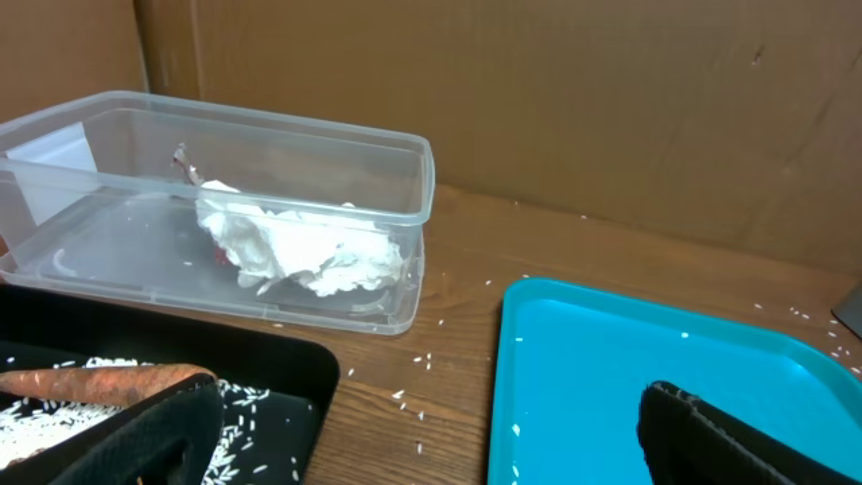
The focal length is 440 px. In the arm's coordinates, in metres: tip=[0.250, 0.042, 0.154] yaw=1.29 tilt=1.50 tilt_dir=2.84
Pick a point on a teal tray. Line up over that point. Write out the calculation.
Teal tray: pixel (566, 377)
Where the gripper would land: below the picture
Gap right in the picture ≈ 0.133 m
Gap up in the picture ≈ 0.171 m
Picture right, in the arm's axes = (cos(yaw), sin(yaw)) = (cos(1.29), sin(1.29)) = (0.277, 0.961)
Picture up, in the arm's axes = (-sin(yaw), cos(yaw)) = (-0.961, 0.277)
Move = gap right * picture right + gap up * picture up = 0.133 * (0.277, 0.961) + 0.171 * (-0.961, 0.277) = (-0.127, 0.175) m
Target = tip + move = (0.250, 0.042) + (-0.127, 0.175) = (0.123, 0.217) m
Length of the move = sqrt((-0.127)^2 + 0.175^2) = 0.216 m
Lined up to begin with (within 0.02 m)? 0.216 >= 0.02, so no
